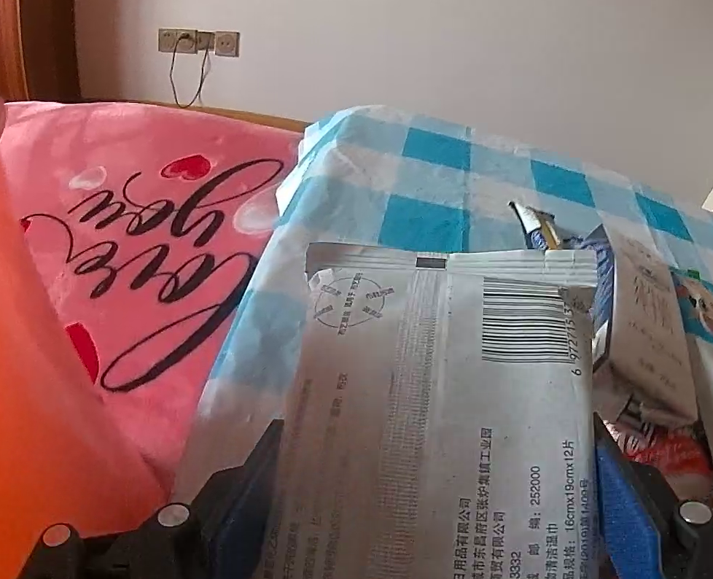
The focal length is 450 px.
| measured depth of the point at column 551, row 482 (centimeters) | 9 |
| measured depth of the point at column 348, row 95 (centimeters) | 138 |
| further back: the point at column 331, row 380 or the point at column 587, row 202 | point at column 587, row 202 |
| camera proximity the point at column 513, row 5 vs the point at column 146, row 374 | point at column 146, row 374 |
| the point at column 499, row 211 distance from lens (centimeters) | 31 |
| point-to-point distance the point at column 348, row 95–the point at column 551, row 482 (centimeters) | 146 |
